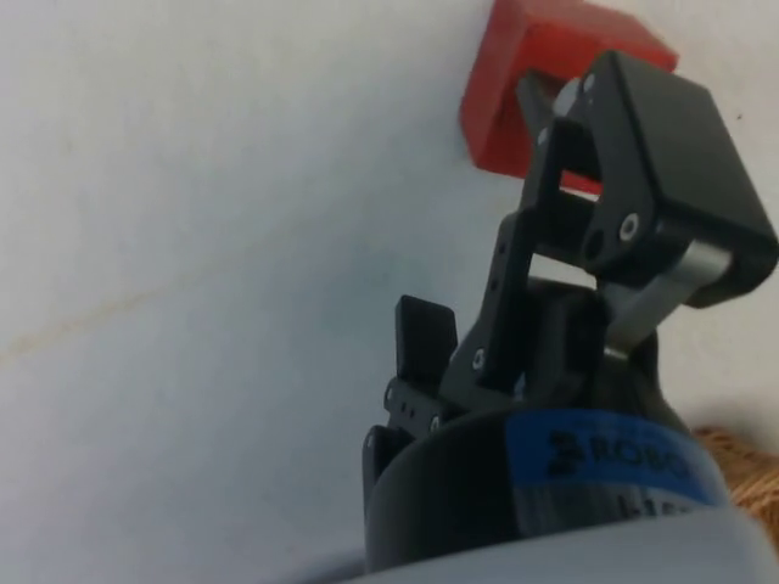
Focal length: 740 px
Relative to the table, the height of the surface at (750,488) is 60 mm.
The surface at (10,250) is 0 mm above the table.
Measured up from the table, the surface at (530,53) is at 50 mm.
